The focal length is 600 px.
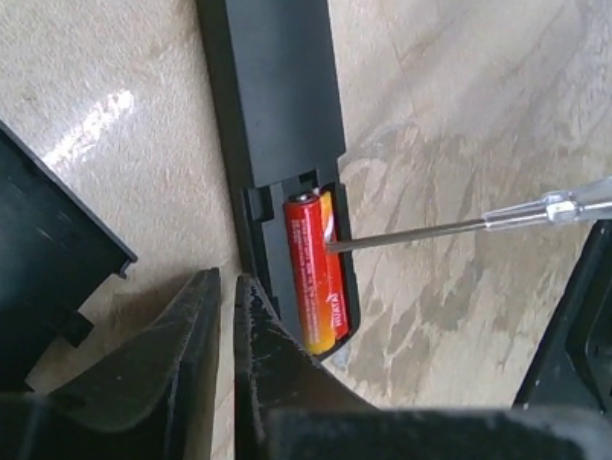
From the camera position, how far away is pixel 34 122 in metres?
0.115

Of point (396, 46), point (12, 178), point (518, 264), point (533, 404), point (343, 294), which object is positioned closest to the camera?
point (12, 178)

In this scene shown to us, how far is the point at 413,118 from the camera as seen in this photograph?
0.681 feet

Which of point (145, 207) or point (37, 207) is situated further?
point (145, 207)

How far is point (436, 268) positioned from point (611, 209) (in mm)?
85

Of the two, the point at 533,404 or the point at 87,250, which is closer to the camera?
the point at 87,250

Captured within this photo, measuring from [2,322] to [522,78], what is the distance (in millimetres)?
230

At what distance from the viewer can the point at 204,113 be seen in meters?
0.145

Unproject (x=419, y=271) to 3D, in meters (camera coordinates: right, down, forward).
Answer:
(0.041, 0.015, 0.222)

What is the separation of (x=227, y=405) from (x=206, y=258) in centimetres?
4.3

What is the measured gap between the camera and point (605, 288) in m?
0.330

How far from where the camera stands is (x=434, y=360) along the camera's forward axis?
237 mm

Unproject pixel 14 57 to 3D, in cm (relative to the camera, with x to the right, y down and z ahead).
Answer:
(-5.7, -3.4, 11.0)

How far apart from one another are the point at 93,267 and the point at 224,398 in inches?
2.28

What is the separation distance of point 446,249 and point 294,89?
0.110 m

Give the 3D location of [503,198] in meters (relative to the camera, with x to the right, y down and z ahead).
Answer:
(0.084, -0.014, 0.262)

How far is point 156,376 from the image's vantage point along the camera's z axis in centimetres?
8.8

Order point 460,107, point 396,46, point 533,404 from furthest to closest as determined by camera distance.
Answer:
point 533,404 > point 460,107 > point 396,46

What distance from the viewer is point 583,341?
12.47 inches

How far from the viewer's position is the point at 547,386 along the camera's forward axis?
1.008 feet

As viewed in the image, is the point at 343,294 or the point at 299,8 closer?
the point at 299,8

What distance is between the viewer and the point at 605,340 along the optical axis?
33.5cm

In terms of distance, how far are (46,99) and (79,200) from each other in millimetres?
22
